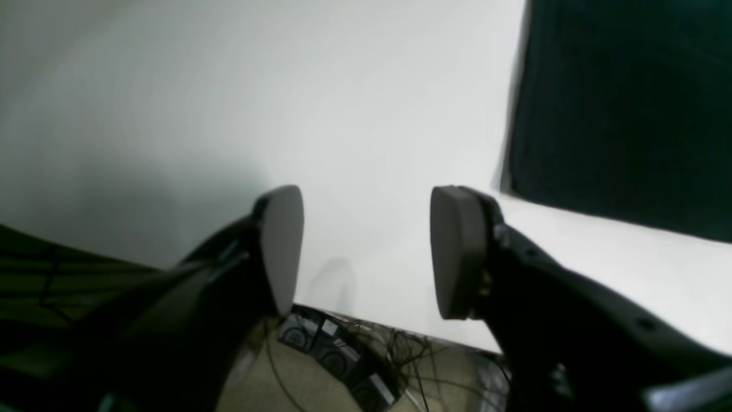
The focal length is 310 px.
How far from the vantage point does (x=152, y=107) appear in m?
0.23

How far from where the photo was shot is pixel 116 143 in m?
0.23

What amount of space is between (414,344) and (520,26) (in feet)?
2.78

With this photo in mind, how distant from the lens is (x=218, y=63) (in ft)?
0.77

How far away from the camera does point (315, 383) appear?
86.1 cm

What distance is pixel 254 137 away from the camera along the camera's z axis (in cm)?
22.9

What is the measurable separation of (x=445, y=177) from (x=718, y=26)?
258 mm

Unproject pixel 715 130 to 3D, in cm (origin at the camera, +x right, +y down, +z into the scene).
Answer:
(26.1, -6.0, 23.0)

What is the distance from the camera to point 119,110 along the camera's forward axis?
22.8 centimetres

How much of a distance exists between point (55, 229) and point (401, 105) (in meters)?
0.26

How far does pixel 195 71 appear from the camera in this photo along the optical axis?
234mm

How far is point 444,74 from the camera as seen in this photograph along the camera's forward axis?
9.29 inches

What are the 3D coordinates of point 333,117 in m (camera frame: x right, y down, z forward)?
(-0.029, -0.068, 0.232)

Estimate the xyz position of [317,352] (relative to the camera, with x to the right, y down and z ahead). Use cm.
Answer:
(-15.2, 39.4, 85.7)

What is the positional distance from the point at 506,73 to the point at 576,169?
89 millimetres

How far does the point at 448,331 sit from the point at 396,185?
0.348 ft

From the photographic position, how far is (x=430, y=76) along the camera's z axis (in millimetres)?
236

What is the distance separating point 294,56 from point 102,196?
0.17m
